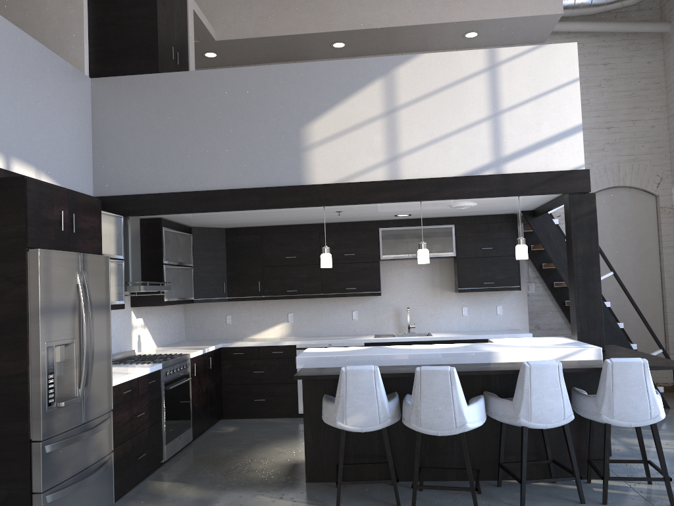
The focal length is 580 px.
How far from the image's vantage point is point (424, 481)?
439cm

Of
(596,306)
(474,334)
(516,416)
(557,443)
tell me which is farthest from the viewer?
(474,334)

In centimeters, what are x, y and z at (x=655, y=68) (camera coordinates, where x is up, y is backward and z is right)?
(251, -757, 413)

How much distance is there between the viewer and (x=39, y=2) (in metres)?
5.43

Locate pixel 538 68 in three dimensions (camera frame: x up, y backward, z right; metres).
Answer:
(1.66, -5.02, 1.73)

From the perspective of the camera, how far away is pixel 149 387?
15.7ft

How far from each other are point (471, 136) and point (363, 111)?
0.96 m

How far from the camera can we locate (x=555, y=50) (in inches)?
197

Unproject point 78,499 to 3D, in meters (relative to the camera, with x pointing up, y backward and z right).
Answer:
(-1.47, -3.61, -1.60)

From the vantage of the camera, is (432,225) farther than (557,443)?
Yes

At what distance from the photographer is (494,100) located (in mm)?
5039

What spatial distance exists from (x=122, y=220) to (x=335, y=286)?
2796 mm

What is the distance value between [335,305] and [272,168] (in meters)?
2.68

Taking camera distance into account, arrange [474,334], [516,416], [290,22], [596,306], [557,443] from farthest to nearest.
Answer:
1. [290,22]
2. [474,334]
3. [596,306]
4. [557,443]
5. [516,416]

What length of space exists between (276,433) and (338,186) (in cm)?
269

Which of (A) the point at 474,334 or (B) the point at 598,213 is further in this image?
(B) the point at 598,213

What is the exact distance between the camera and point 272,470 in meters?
4.82

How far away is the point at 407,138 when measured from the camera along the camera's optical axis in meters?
5.09

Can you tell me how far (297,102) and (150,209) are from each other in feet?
5.36

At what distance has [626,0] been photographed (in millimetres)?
7005

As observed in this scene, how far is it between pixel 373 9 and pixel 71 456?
590 cm

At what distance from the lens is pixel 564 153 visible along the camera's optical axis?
497cm
